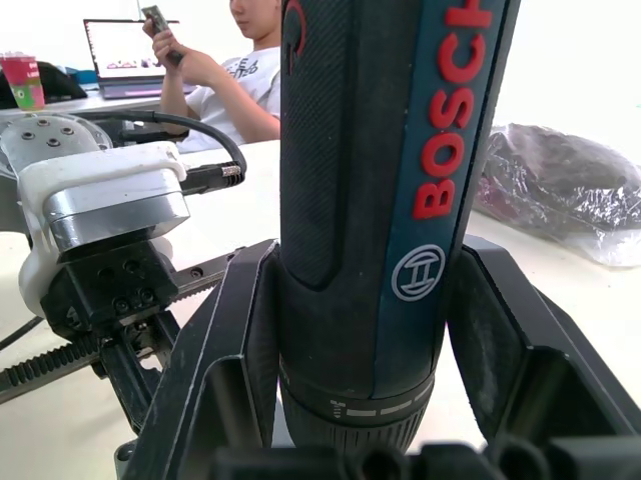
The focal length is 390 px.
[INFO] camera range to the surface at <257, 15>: 0.99 m
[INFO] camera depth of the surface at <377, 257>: 0.06 m
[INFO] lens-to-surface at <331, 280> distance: 0.07 m
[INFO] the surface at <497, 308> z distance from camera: 0.07 m
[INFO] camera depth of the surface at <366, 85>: 0.06 m
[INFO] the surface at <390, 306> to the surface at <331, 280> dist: 0.01 m
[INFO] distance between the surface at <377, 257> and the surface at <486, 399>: 0.03 m
